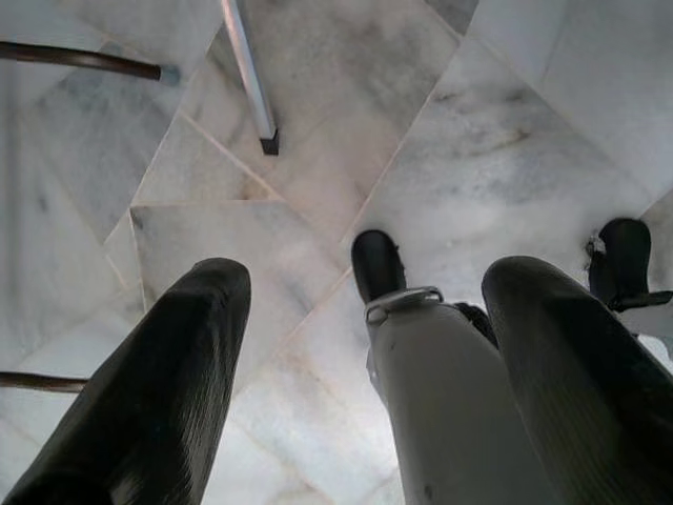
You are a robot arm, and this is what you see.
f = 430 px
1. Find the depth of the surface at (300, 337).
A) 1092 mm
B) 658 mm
B)
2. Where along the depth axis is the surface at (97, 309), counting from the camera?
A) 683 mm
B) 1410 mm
A)
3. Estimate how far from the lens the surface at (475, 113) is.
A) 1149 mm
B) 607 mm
B)
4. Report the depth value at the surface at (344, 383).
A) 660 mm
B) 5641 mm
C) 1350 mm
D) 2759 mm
A)
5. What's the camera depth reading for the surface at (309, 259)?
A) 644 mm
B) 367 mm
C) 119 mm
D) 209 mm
A)
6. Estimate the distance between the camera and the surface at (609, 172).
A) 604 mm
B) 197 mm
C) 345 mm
A)
